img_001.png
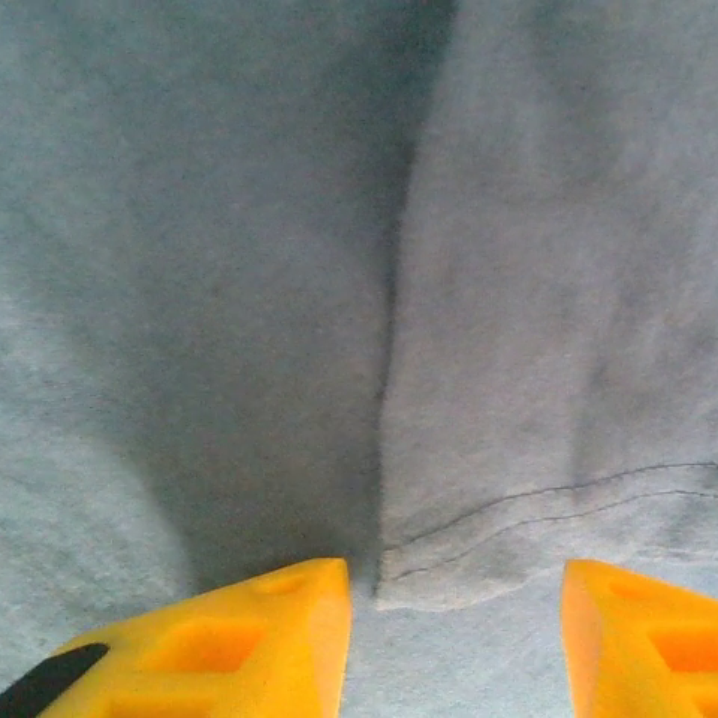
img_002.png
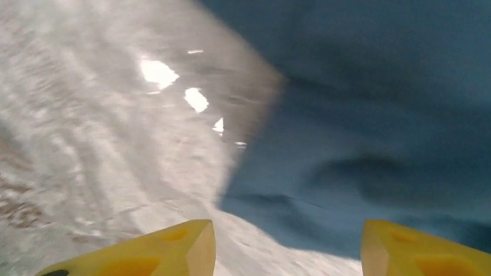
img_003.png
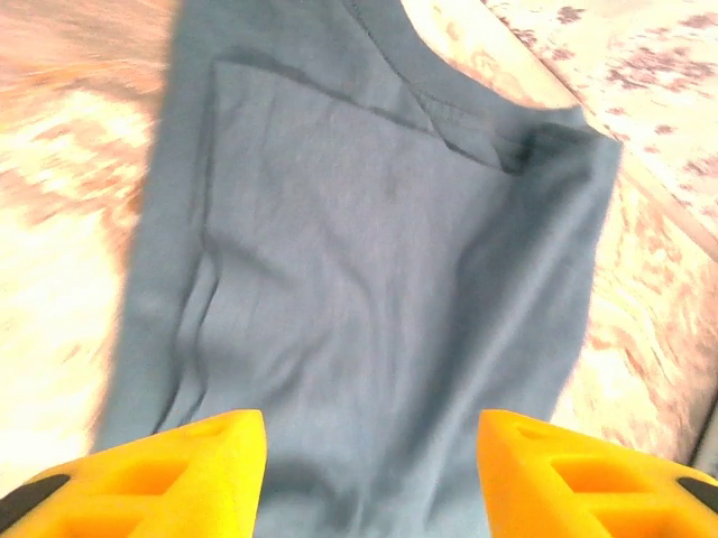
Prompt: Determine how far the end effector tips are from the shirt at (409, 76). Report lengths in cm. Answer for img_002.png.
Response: From the fingertips, the distance to the shirt at (409, 76) comes to 6.5 centimeters.

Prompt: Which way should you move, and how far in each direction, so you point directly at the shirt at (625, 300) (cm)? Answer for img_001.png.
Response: To aim the arm at the shirt at (625, 300), jog it 2.9 centimeters right and 3.9 centimeters up.

